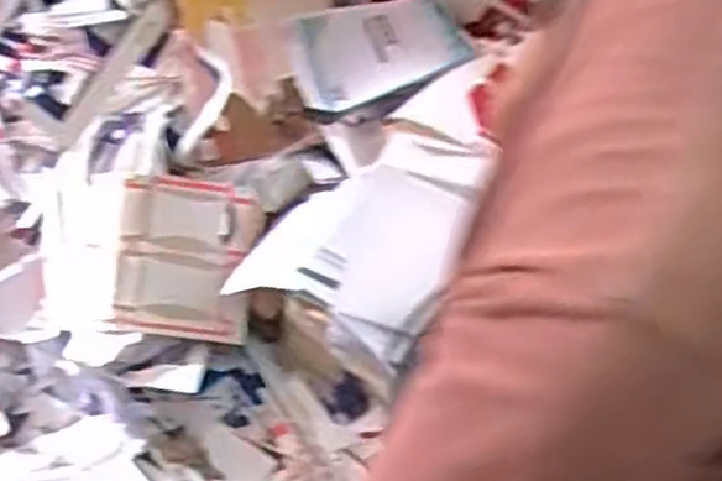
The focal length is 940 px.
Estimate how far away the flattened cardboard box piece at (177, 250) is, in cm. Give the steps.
Edge pixels: (194, 179), (172, 334)
Real size ≈ 28.4 cm
Size in pixels = √((194 − 172)² + (334 − 179)²) = 157 px
Distance = focal length × real size ÷ size in pixels = 940 × 28.4 ÷ 157 = 170.0 cm
